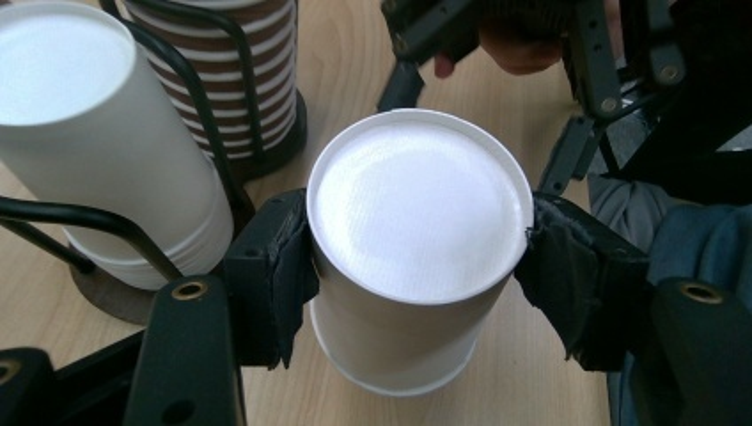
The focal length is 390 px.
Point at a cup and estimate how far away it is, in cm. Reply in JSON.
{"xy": [419, 197], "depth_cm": 9.6}
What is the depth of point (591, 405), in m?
0.241
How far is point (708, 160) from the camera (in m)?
0.348
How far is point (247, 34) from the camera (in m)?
0.187
